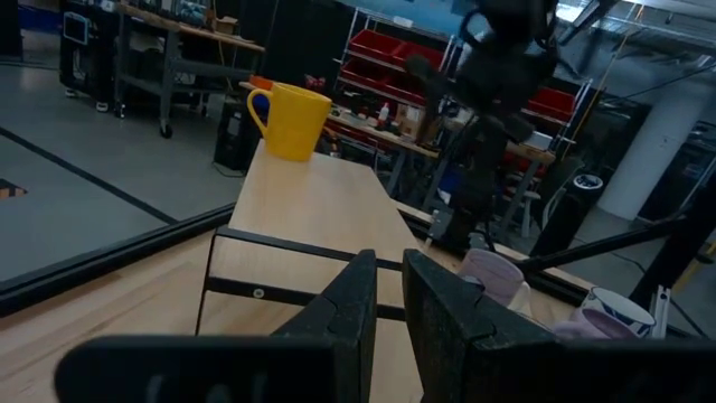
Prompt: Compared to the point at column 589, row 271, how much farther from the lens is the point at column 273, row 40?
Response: about 1.53 metres

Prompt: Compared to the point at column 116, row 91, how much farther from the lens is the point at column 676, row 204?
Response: about 1.12 metres

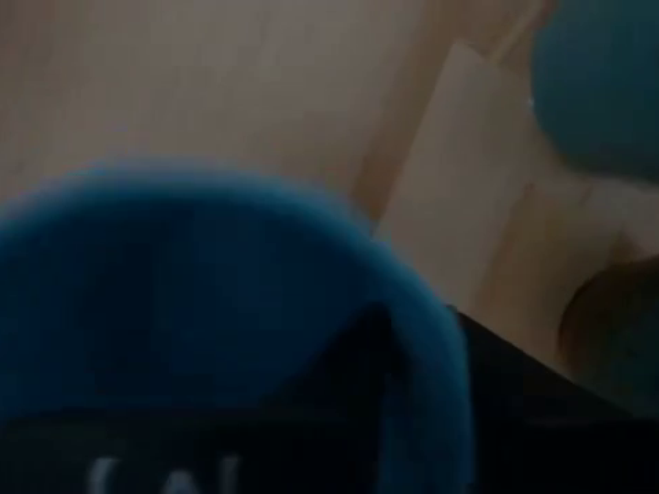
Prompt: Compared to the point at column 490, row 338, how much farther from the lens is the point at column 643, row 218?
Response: about 0.09 metres

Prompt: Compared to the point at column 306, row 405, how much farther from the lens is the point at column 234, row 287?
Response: about 0.10 metres

